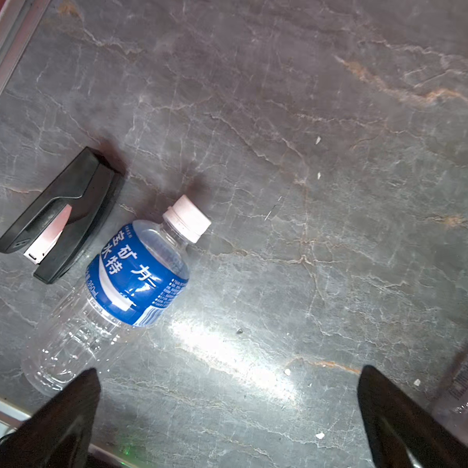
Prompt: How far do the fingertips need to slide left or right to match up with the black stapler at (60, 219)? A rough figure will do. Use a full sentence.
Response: The TCP must translate sideways to align with the black stapler at (60, 219), by 5 in to the left.

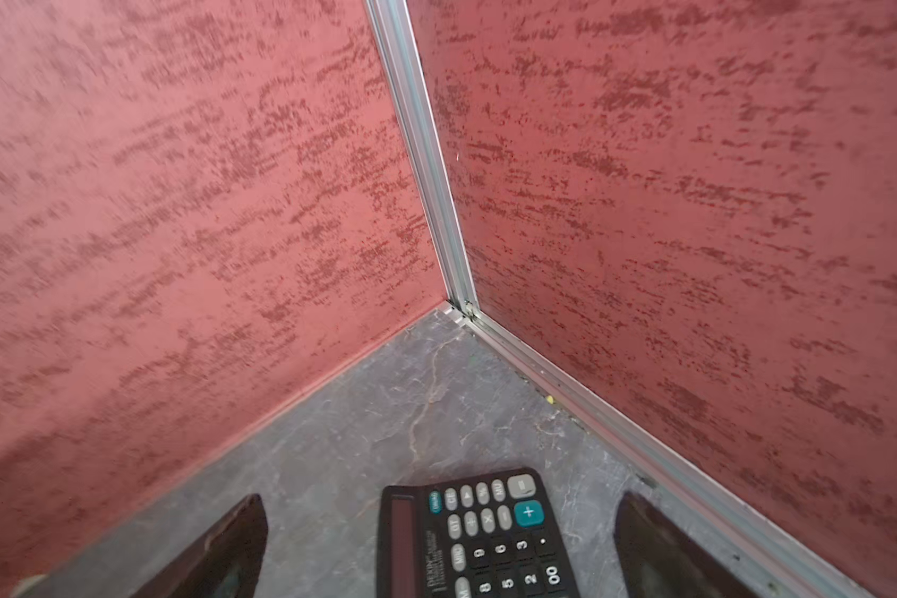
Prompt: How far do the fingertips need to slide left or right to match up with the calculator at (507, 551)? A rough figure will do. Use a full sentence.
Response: The TCP must translate sideways to align with the calculator at (507, 551), by 2 in to the right.

